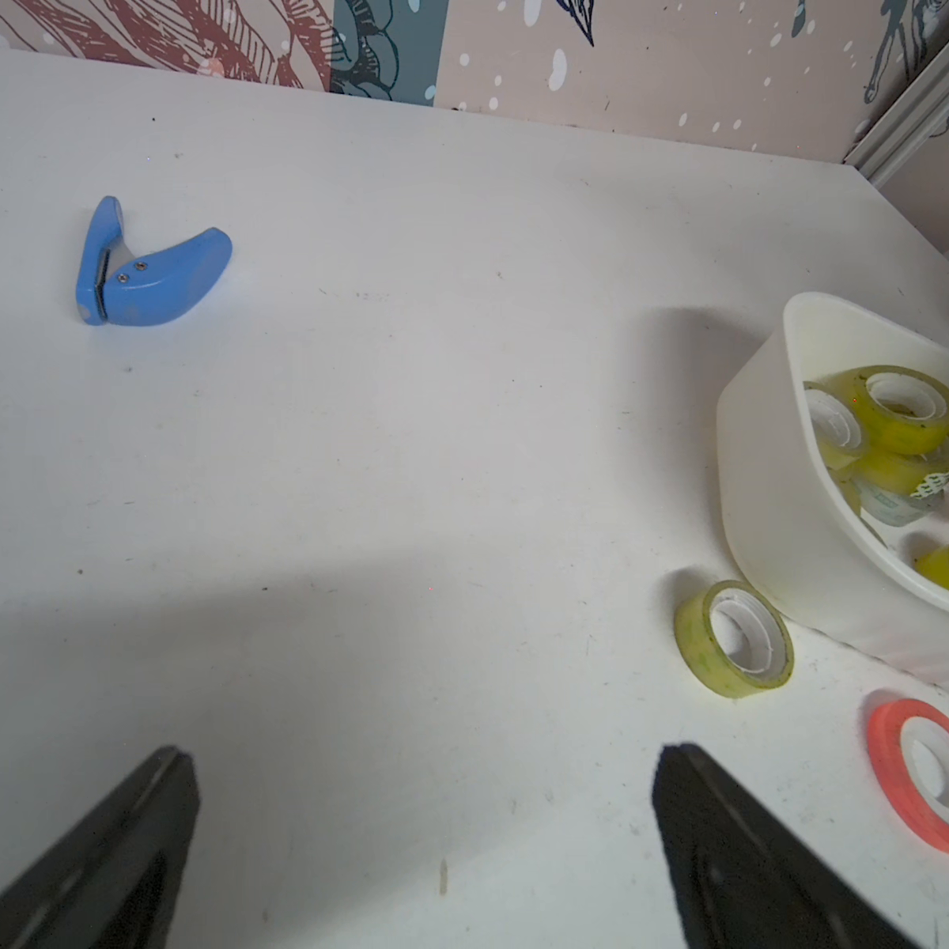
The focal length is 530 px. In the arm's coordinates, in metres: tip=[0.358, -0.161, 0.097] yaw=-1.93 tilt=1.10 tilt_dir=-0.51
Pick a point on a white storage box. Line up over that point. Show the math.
White storage box: pixel (858, 595)
Spot straight below the gripper: (349, 805)
Gap right in the picture ≈ 0.178 m
Gap up in the picture ≈ 0.063 m
Picture right, in the arm's axes = (cos(yaw), sin(yaw)) = (cos(-1.93), sin(-1.93)) = (-0.352, -0.936)
Picture up, in the arm's axes = (-sin(yaw), cos(yaw)) = (0.936, -0.352)
Move = gap right × picture right + gap up × picture up = 0.178 × (-0.352, -0.936) + 0.063 × (0.936, -0.352) = (-0.004, -0.189) m
New position = tip + move = (0.358, -0.161) + (-0.004, -0.189) = (0.354, -0.350) m
Distance to move = √((-0.004)² + (-0.189)²) = 0.189 m
Already lined up (within 0.02 m)? 0.189 ≥ 0.02, so no
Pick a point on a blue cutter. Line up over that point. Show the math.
Blue cutter: pixel (130, 291)
Spot straight below the gripper: (349, 805)
Gap right in the picture ≈ -0.105 m
Gap up in the picture ≈ 0.163 m
Picture right, in the arm's axes = (cos(yaw), sin(yaw)) = (cos(-1.93), sin(-1.93)) = (-0.352, -0.936)
Picture up, in the arm's axes = (-sin(yaw), cos(yaw)) = (0.936, -0.352)
Move = gap right × picture right + gap up × picture up = -0.105 × (-0.352, -0.936) + 0.163 × (0.936, -0.352) = (0.190, 0.041) m
New position = tip + move = (0.358, -0.161) + (0.190, 0.041) = (0.548, -0.120) m
Distance to move = √(0.190² + 0.041²) = 0.194 m
Already lined up (within 0.02 m)? 0.194 ≥ 0.02, so no
